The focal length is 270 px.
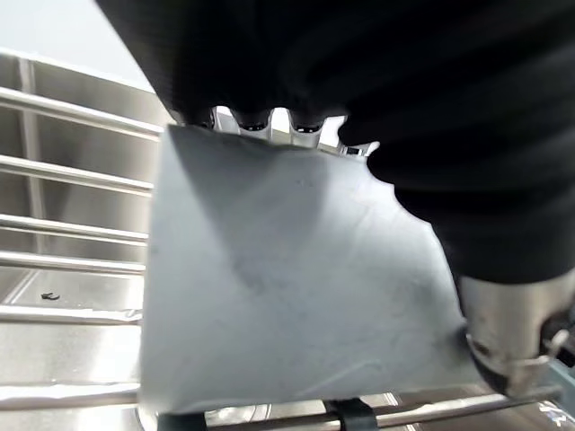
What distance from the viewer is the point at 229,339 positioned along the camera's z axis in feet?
0.225

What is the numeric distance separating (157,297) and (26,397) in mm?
53

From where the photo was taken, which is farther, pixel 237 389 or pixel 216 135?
pixel 216 135

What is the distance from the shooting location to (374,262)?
0.277 feet

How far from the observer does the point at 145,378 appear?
0.065m

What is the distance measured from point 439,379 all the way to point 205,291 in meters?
0.075

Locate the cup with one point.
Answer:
(287, 286)

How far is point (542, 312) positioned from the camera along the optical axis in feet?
0.208

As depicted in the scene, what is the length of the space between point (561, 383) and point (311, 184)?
0.516 ft

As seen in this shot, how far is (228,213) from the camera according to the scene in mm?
75

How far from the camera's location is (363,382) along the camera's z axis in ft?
0.253

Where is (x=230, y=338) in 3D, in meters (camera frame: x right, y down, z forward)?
(-0.016, 0.029, 0.069)

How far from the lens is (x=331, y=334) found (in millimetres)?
76

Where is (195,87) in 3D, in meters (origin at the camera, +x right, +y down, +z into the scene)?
(-0.027, -0.036, 0.073)

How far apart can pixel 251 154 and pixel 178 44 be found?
3.4 cm

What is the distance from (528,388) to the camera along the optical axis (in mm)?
79
